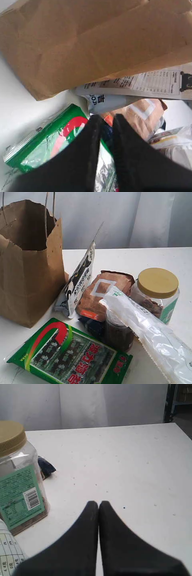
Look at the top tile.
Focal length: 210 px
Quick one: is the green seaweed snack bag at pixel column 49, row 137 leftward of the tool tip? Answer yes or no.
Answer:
Yes.
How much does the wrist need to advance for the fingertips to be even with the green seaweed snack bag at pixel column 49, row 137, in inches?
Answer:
5.6 in.
